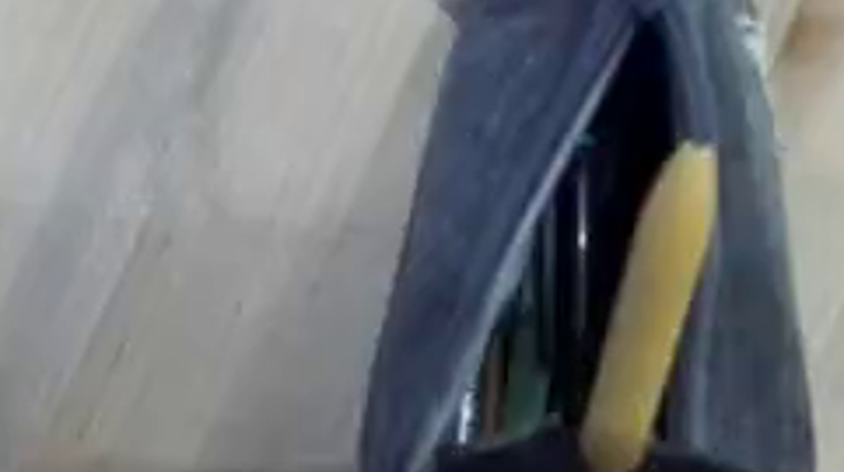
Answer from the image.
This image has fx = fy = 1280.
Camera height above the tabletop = 34.5 centimetres
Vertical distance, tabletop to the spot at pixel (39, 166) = 0.0 centimetres
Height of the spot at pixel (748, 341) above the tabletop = 7.9 centimetres
